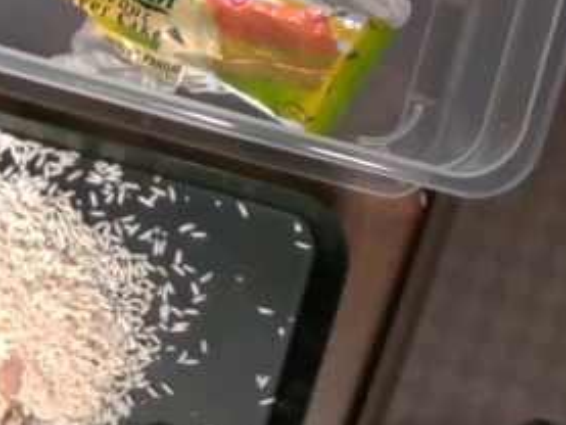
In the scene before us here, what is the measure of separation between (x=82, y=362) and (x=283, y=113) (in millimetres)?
135

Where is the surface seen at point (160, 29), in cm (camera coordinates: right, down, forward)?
(-4.4, -6.7, 25.0)

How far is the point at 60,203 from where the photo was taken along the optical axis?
0.936ft

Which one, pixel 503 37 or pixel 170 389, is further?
pixel 170 389

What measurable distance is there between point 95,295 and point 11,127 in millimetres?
77

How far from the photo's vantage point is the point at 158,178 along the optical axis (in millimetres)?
286

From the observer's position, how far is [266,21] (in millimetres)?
256

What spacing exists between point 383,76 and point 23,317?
0.598 feet

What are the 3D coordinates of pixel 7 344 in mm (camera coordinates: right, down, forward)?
(-114, 55, 286)

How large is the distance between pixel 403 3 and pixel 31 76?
142 millimetres

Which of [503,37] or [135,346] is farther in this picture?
[135,346]

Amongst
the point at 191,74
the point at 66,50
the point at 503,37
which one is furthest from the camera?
the point at 66,50

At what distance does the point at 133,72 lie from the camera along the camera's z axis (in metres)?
0.250

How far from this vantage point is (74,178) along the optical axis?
28.5 centimetres

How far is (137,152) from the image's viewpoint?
286mm

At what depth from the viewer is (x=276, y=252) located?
11.40 inches

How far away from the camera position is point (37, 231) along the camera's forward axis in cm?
28.5

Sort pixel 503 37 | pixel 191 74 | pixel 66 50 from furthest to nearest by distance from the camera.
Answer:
pixel 66 50 → pixel 191 74 → pixel 503 37

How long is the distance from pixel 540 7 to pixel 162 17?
0.134m

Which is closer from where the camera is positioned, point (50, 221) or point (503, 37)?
point (503, 37)

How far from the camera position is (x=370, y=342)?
29.1 cm

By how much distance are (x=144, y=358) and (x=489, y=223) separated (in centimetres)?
16.2

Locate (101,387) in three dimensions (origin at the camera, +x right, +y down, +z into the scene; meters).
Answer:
(-0.076, 0.074, 0.288)
